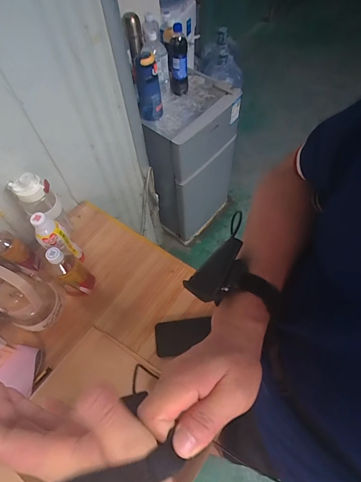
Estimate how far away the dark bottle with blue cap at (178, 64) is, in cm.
112.3
